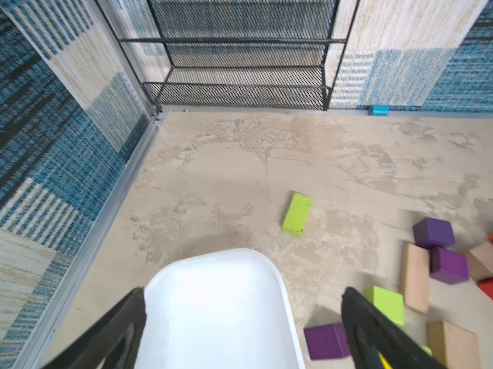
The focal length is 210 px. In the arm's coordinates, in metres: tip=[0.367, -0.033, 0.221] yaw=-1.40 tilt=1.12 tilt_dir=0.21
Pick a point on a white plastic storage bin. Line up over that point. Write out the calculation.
White plastic storage bin: pixel (220, 323)
Where the gripper would land: (256, 326)
Offset right in the picture ≈ -0.044 m
Offset up in the picture ≈ 0.003 m
Picture right, in the arm's axes = (cos(yaw), sin(yaw)) = (cos(-1.40), sin(-1.40)) = (0.170, -0.985)
Picture up, in the arm's axes = (-sin(yaw), cos(yaw)) = (0.985, 0.170)
Move = offset right · picture right + offset up · picture up = -0.044 · (0.170, -0.985) + 0.003 · (0.985, 0.170) = (-0.005, 0.044) m
New position = tip + move = (0.367, -0.033) + (-0.005, 0.044) = (0.362, 0.011) m
Distance to move = √((-0.005)² + 0.044²) = 0.044 m
Lined up before moving (within 0.02 m)? 0.044 ≥ 0.02, so no
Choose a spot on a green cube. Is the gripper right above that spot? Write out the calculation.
Green cube: pixel (294, 222)
Where the gripper would land: (256, 326)
Offset right in the picture ≈ 0.060 m
Offset up in the picture ≈ 0.119 m
Picture right, in the arm's axes = (cos(yaw), sin(yaw)) = (cos(-1.40), sin(-1.40)) = (0.170, -0.985)
Picture up, in the arm's axes = (-sin(yaw), cos(yaw)) = (0.985, 0.170)
Move = offset right · picture right + offset up · picture up = 0.060 · (0.170, -0.985) + 0.119 · (0.985, 0.170) = (0.127, -0.039) m
New position = tip + move = (0.367, -0.033) + (0.127, -0.039) = (0.494, -0.072) m
Distance to move = √(0.127² + (-0.039)²) = 0.133 m
Lined up (within 0.02 m)? 0.133 ≥ 0.02, so no
